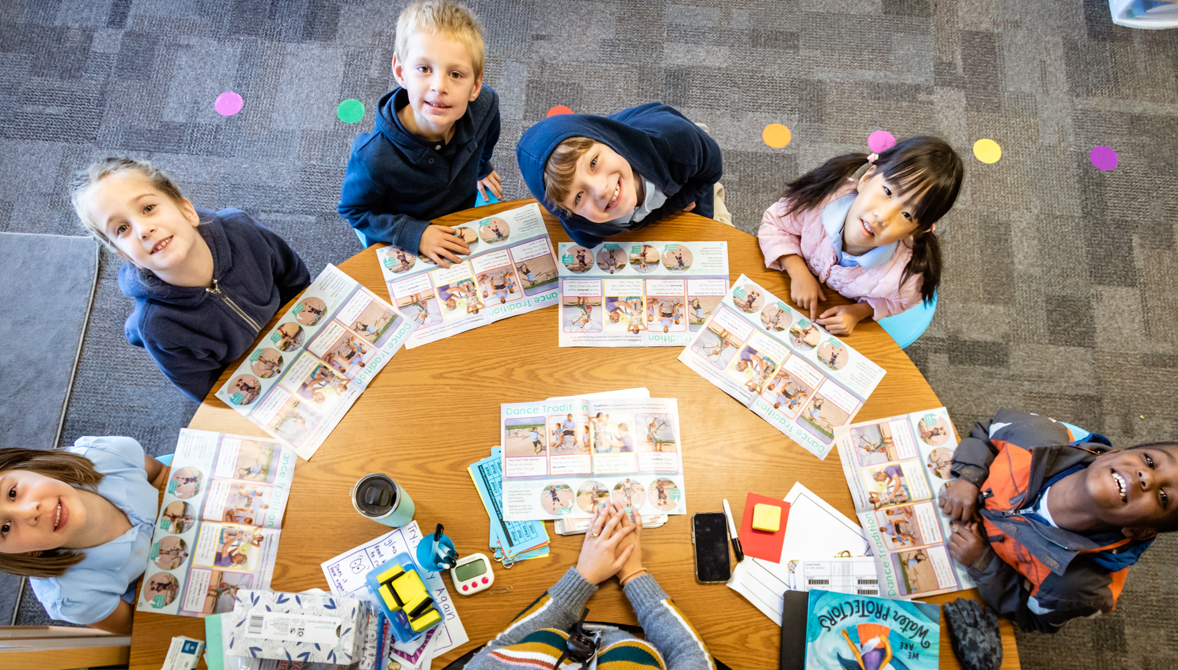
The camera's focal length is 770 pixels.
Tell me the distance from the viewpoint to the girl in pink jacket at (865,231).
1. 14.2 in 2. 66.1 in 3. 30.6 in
2
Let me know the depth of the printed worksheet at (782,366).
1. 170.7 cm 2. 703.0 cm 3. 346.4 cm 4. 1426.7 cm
1
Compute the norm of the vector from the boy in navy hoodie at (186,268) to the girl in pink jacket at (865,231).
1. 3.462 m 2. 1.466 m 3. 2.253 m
2
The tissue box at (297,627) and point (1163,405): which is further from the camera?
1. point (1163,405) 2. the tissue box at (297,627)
1
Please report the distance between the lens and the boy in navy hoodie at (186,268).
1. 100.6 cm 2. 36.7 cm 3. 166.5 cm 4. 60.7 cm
3
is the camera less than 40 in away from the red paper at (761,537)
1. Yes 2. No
2
